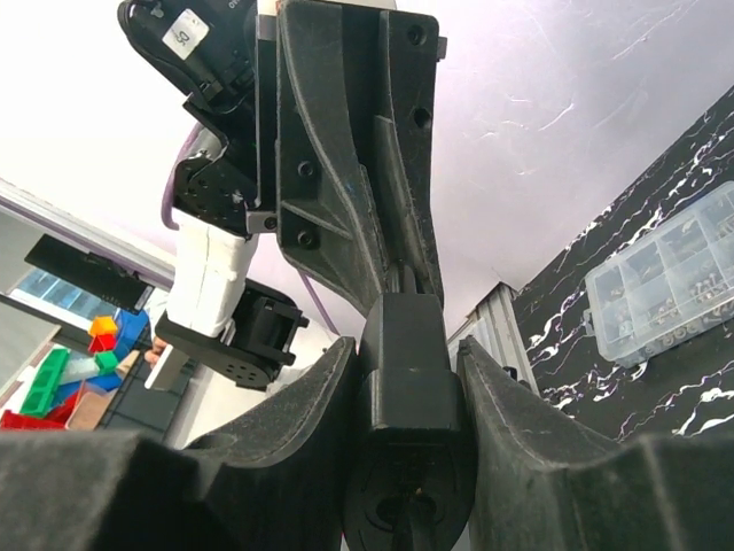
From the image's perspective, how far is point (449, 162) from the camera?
0.744 m

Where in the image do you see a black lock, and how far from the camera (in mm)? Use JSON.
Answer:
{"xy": [405, 334], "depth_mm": 123}

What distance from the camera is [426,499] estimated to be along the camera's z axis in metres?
0.106

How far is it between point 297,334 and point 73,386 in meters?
2.426

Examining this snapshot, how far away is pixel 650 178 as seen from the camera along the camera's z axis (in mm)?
666

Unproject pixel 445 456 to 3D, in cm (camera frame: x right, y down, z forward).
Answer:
(1.7, 3.8, 10.2)

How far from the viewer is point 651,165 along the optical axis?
2.227 ft

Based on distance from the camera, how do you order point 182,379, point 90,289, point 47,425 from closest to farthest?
point 90,289 < point 47,425 < point 182,379

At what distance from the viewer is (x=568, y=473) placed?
45 mm

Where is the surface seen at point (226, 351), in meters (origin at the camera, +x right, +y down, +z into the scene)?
(-0.136, 0.075, 0.502)

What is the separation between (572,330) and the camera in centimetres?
65.5

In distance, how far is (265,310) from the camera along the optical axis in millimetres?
530

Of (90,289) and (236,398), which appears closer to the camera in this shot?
(90,289)

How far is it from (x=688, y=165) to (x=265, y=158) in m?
0.619

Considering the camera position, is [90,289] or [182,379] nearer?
[90,289]

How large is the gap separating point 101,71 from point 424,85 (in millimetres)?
657

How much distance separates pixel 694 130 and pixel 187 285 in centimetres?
66.6

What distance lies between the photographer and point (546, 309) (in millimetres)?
731
